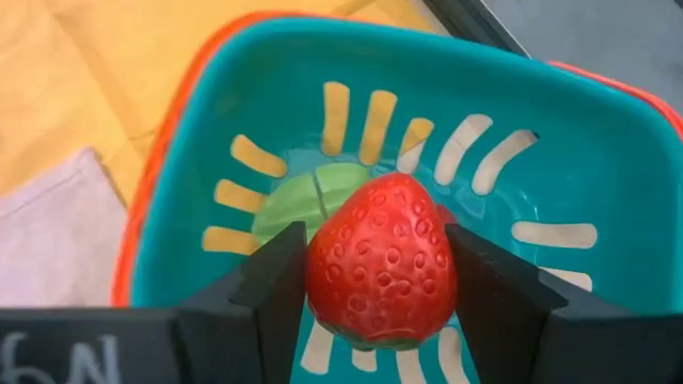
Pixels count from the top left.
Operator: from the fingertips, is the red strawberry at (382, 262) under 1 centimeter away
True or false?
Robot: false
